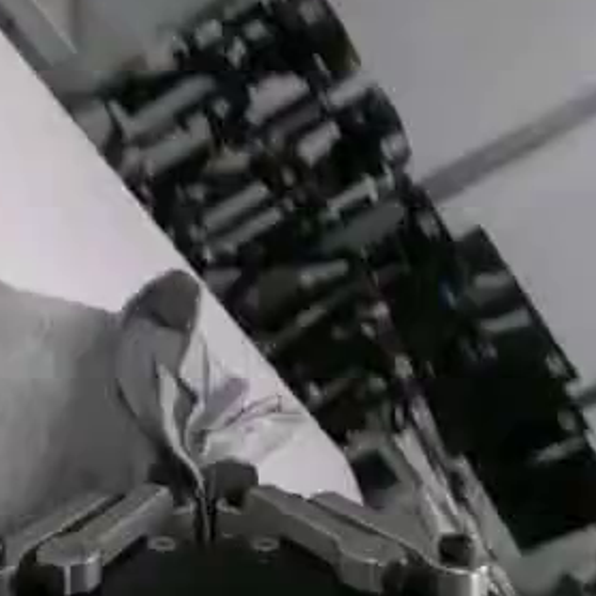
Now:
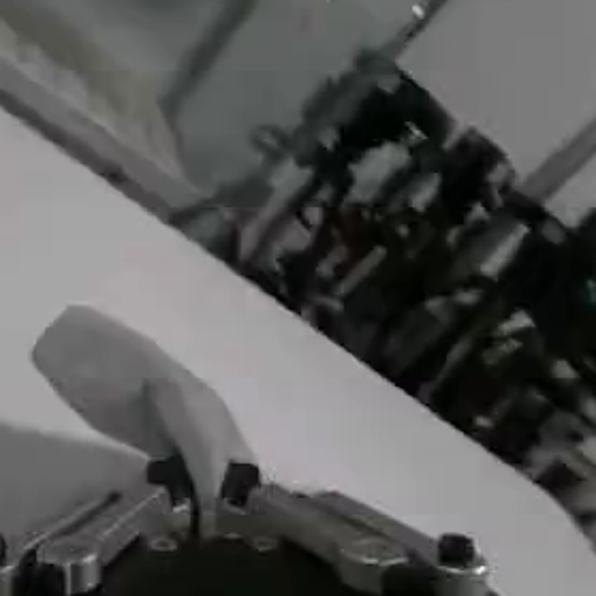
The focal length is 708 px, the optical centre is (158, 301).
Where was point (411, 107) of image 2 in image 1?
[324, 42]
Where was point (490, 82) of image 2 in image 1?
[415, 67]
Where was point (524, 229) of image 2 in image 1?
[402, 213]
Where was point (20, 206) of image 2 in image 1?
out of view
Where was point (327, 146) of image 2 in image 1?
[232, 60]
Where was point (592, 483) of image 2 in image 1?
[401, 482]
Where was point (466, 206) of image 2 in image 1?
[357, 175]
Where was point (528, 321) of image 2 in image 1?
[385, 311]
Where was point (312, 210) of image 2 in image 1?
[198, 121]
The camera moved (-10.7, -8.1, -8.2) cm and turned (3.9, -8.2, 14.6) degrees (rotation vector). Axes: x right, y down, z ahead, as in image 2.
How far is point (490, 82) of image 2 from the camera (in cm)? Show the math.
Same point in image 1: (415, 67)
Lens distortion: small
With the camera's turn undone = (415, 67) rotated by (-3.9, 8.2, -14.6) degrees = (462, 35)
Parallax in y = 35 - 82 = -47 px
Pixels from centre = 35 - 301 = -266 px
Depth = (focal length * move down - pixels from centre * move ahead) / parallax = (708 * (-8.1) - (-266) * (-8.2)) / (-47) = (-5734.8 - 2181.2) / (-47) = -7916 / (-47) = 168.4 cm
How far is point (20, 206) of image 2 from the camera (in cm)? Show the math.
Same point in image 1: out of view, so can't triangulate
Depth by eye ≈ 46.1 cm
